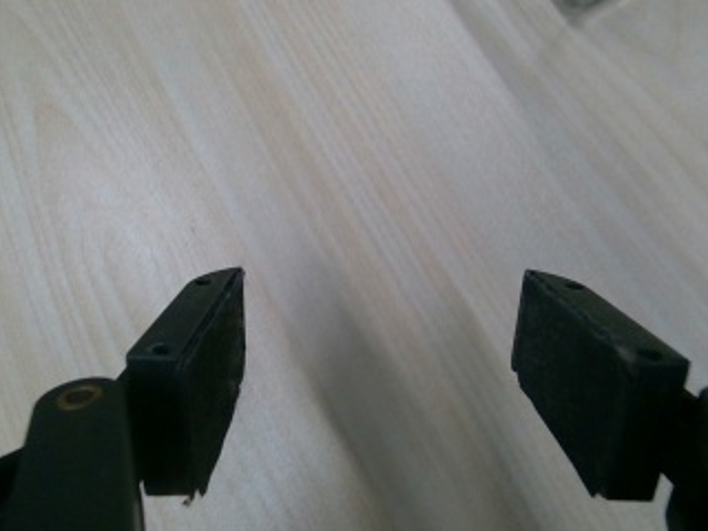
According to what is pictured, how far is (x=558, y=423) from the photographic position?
0.084 meters

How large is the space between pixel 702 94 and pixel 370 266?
10.1 centimetres

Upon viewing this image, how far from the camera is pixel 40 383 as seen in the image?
0.445 ft

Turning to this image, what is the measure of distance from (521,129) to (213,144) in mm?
88

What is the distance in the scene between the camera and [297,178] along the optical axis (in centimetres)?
13.8

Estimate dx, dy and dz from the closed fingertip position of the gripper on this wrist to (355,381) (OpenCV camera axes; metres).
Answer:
(-0.004, 0.025, 0.018)

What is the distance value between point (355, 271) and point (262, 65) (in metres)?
0.069

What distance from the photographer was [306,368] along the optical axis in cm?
13.2

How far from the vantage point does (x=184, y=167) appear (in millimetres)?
141

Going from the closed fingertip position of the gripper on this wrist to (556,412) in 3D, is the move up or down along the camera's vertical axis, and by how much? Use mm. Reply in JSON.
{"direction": "down", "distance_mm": 19}

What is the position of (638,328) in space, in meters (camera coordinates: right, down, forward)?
(0.043, 0.009, 0.074)

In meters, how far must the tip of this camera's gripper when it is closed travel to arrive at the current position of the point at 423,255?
0.027

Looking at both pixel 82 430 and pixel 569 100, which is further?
pixel 569 100

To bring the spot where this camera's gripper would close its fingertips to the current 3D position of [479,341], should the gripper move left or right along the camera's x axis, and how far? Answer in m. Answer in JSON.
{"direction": "right", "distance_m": 0.029}

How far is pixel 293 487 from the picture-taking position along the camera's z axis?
0.421 ft

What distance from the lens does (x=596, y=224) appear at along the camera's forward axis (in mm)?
131

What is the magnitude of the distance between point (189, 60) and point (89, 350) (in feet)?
0.302

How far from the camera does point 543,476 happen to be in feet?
0.410

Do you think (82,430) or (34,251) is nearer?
(82,430)

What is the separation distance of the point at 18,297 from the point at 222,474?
3.19 inches

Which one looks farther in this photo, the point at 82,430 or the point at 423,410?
the point at 423,410

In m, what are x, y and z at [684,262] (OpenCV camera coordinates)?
(0.086, -0.001, 0.128)

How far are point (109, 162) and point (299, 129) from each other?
0.194ft

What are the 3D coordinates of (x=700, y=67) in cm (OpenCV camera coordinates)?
(9.4, -5.4, 13.4)

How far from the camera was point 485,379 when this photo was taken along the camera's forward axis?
129 millimetres
